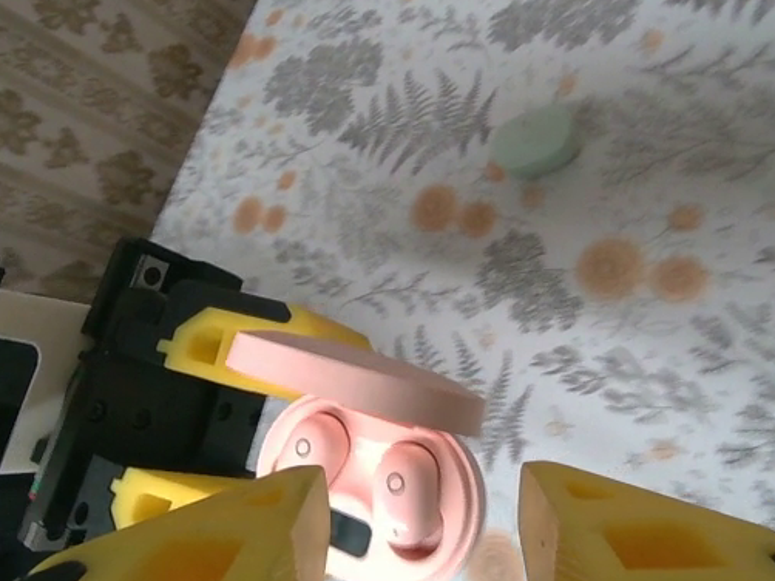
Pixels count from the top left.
Operator: What size is the earbud seen at (406, 476) along its longest edge (metres)?
Robot: 0.022
Operator: Do you know how wide the earbud seen at (406, 476) is (metres)?
Robot: 0.015
Operator: Could you estimate how far the earbud seen at (406, 476) is from the camera (metres)?
Robot: 0.130
Operator: At what distance from the camera does the pink case appear (metres)?
Robot: 0.111
